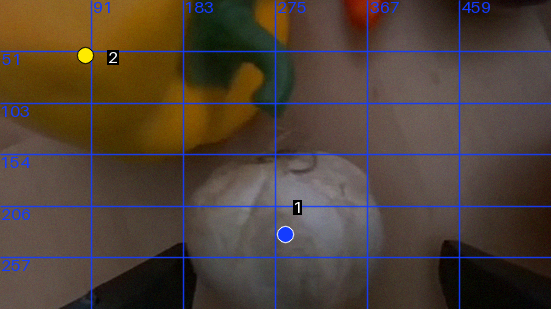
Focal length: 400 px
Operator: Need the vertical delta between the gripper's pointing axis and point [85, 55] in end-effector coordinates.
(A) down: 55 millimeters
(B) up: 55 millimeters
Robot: (B)
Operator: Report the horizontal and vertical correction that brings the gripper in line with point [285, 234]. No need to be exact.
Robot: Left: 9 millimeters and up: 19 millimeters
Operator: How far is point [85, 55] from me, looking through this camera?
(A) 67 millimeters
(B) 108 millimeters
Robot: (A)
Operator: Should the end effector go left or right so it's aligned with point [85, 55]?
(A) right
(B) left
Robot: (B)
